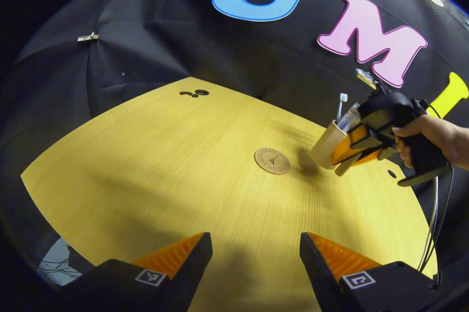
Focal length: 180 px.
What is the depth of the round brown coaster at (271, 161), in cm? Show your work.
True size ≈ 9.3 cm
Edge pixels: (254, 152), (288, 169)
Size in the image = sqrt((288 - 254)^2 + (169 - 152)^2) = 38 px
Depth = focal length * true size / size in the image = 180 * 9.3 / 38 = 44.1 cm
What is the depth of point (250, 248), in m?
0.237
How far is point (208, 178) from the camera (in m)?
0.319
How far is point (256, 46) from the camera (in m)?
0.529
